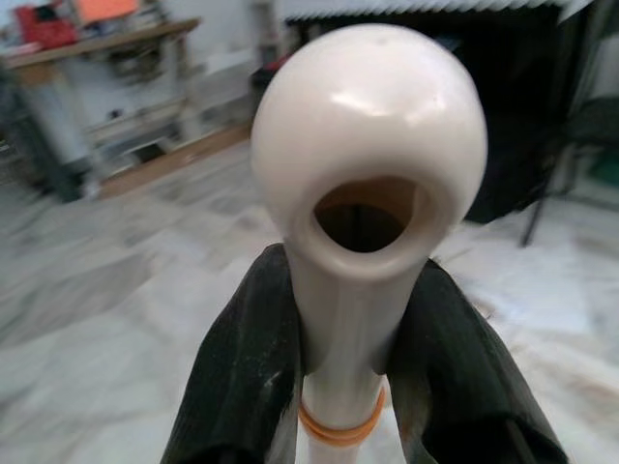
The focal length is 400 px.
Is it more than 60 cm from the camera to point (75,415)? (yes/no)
Yes.
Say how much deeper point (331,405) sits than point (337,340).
Around 2.3 cm.
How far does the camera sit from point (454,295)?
Around 7.3 cm.
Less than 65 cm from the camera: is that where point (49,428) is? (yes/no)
No.
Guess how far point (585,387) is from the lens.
Around 87.4 cm.
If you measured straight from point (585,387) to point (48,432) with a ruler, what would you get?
Around 124.1 cm.
